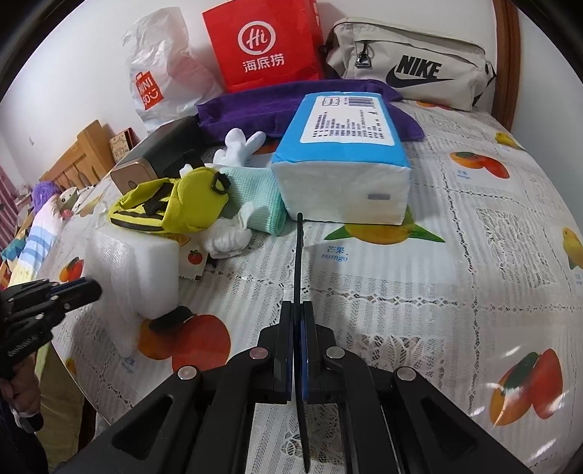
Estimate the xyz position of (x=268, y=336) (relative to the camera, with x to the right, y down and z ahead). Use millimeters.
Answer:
(-10, 41, 88)

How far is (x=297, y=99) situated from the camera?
387mm

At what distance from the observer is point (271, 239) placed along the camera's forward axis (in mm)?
169

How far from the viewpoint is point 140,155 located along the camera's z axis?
0.210m

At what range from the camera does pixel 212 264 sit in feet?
0.541

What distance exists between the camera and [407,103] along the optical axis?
34.2 cm

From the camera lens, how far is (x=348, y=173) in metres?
0.134

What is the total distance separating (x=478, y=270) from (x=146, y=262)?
0.218 m

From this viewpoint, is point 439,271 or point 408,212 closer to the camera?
point 439,271

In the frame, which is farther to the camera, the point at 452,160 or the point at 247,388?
the point at 452,160

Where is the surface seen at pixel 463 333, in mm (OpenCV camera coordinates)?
(101, 55, 96)

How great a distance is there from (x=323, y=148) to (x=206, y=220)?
0.092m

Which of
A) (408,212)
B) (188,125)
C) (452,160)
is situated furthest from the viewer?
(188,125)

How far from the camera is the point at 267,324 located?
12.7 cm

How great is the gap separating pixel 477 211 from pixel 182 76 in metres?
0.590

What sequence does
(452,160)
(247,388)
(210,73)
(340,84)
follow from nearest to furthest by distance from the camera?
(247,388)
(452,160)
(340,84)
(210,73)

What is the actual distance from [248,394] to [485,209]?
22.5cm

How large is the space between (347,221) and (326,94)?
6.06 inches

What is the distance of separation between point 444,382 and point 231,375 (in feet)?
0.355

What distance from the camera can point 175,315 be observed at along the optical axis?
14.1 centimetres

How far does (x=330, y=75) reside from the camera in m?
0.419

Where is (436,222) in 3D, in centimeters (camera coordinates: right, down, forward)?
(11.4, -1.3, 15.3)
